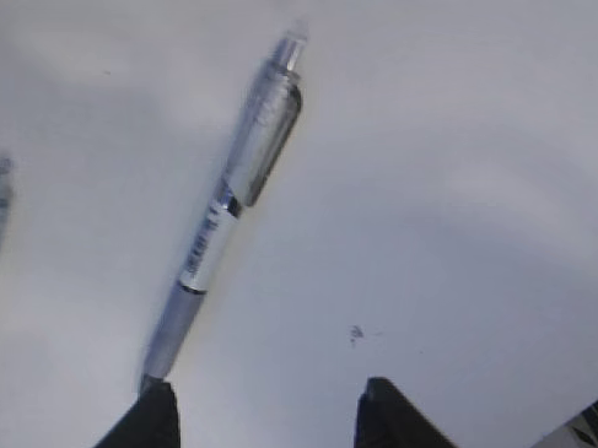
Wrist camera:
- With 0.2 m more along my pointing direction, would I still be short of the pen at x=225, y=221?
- No
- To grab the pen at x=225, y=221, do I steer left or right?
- Left, judging by the image.
